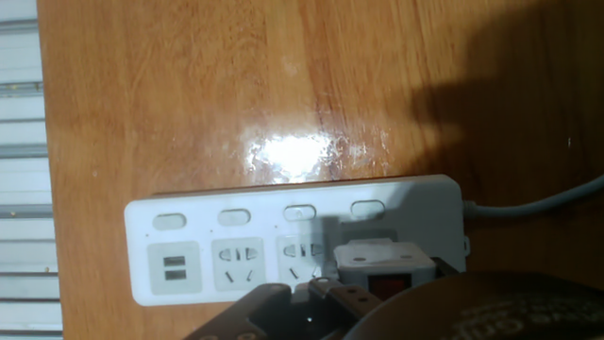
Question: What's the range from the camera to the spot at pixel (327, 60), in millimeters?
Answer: 292 mm

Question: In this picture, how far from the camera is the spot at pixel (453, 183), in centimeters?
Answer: 26.0 cm

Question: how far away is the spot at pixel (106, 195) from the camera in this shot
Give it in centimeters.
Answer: 31.2 cm

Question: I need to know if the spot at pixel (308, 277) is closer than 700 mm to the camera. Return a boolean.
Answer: true

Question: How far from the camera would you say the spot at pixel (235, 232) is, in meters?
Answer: 0.270 m

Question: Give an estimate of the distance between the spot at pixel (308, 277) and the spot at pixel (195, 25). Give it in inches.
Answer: 7.4 in

